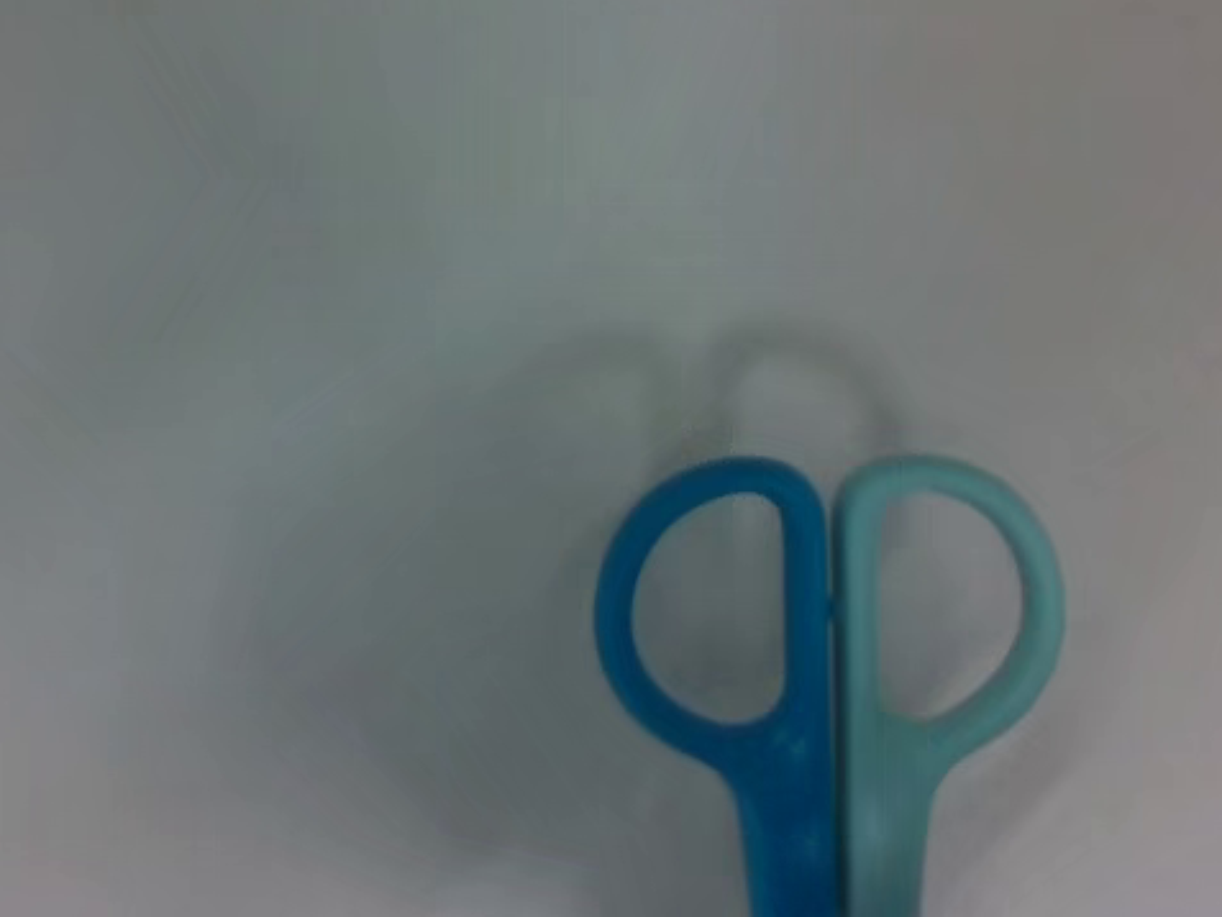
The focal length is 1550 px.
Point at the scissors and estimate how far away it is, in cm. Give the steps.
Position in the image: (826, 846)
Edges: (613, 686), (1041, 686)
Size in pixels = 1041 - 613 = 428 px
Physical size ≈ 5.2 cm
Depth = focal length * physical size / size in pixels = 1550 * 5.2 / 428 = 18.8 cm
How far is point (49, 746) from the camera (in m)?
0.200
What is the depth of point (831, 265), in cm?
20.3
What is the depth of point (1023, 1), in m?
0.205
